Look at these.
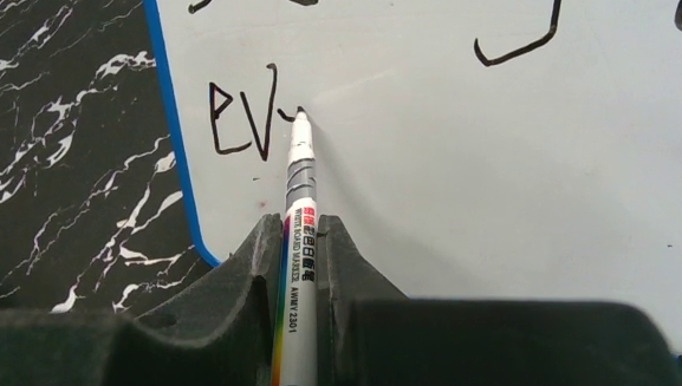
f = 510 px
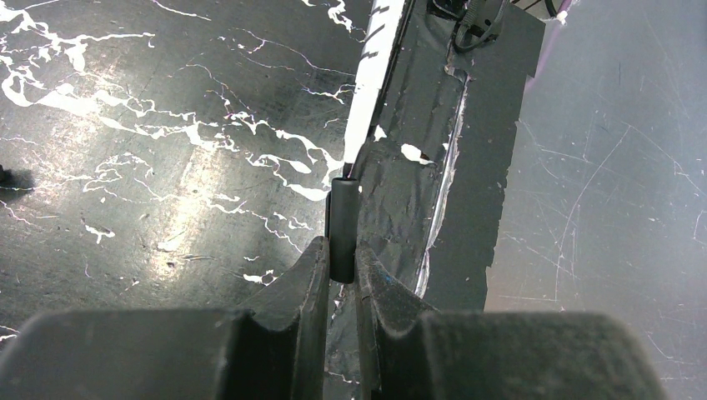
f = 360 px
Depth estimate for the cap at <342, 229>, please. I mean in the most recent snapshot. Somewhere near 14.3cm.
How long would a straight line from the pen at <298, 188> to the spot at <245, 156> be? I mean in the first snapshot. Straight line: 7.6cm.
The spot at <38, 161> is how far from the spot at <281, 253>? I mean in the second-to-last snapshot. Around 31.8cm.
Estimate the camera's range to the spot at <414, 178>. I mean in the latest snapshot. Close to 27.4cm.
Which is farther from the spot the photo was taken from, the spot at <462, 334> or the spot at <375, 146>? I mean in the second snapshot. The more distant is the spot at <375, 146>.
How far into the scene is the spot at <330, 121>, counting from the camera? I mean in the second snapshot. 26.2cm or so.
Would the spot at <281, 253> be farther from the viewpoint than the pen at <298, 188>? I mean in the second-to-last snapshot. no
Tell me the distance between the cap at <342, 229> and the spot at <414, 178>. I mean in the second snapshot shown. roughly 14.5cm
